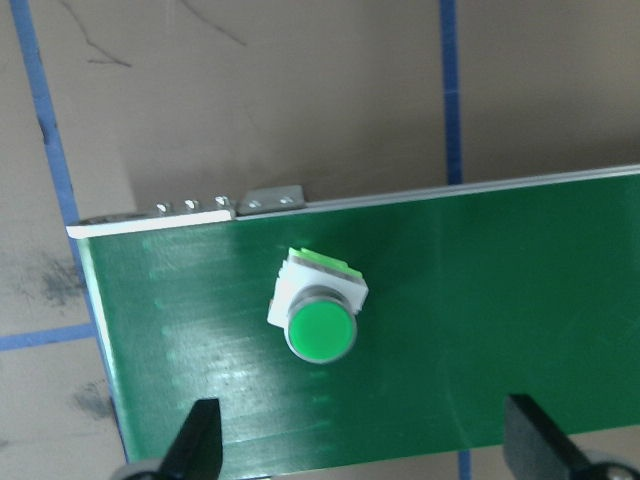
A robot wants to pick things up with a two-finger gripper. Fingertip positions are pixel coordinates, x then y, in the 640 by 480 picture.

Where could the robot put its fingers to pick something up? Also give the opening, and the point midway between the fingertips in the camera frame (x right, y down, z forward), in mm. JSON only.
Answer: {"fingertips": [[255, 283], [380, 316]], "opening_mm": 66, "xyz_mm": [-3, 31, 231]}

